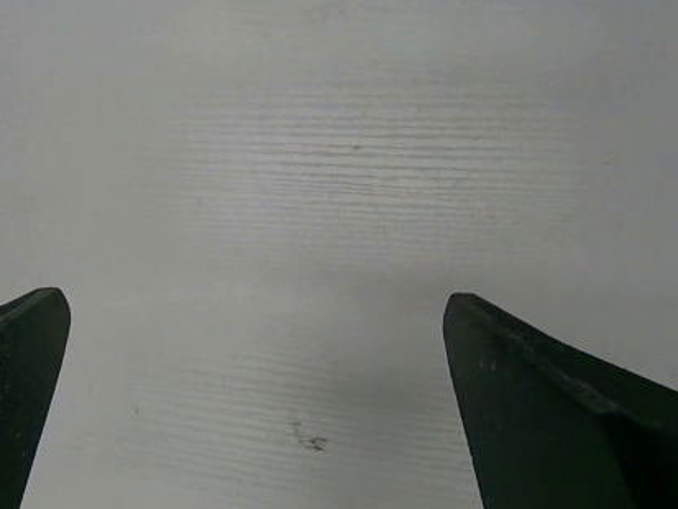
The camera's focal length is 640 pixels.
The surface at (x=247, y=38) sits 0.284 m from the camera.
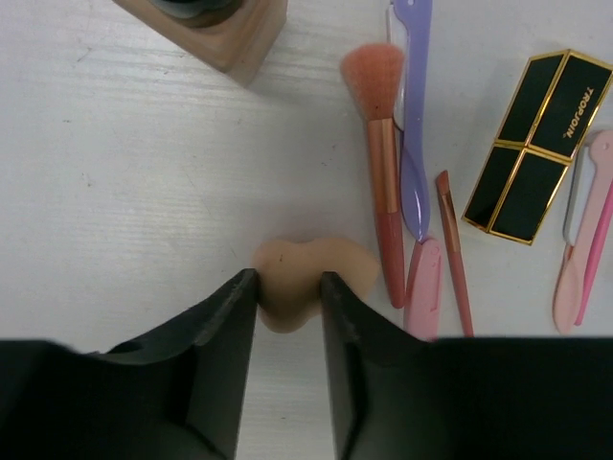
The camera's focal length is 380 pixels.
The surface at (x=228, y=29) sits 0.083 m from the camera.
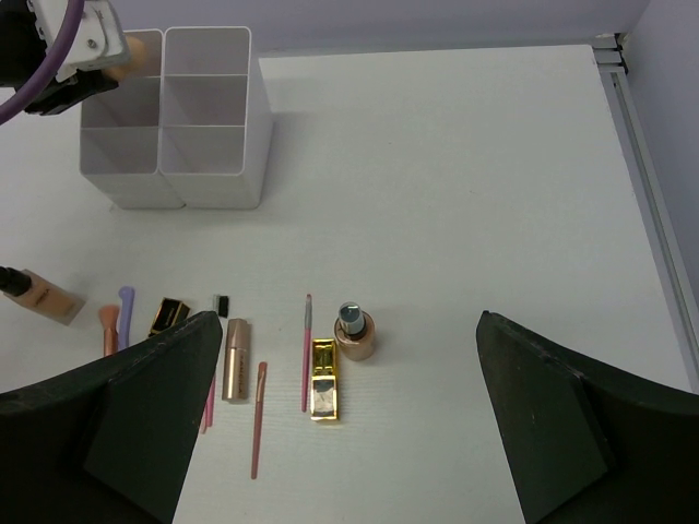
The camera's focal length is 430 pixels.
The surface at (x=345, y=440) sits 0.393 m from the camera.
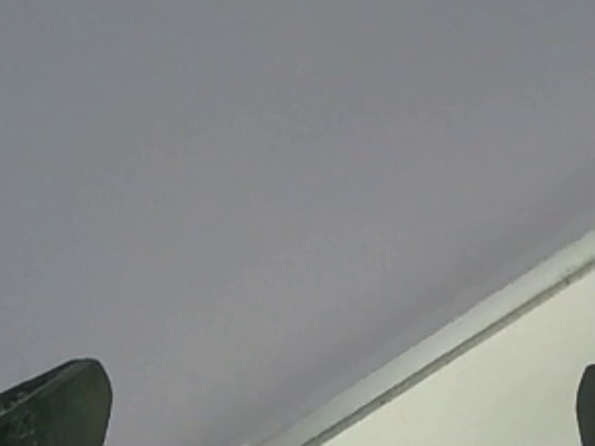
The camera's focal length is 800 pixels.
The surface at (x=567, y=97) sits 0.454 m from the camera.
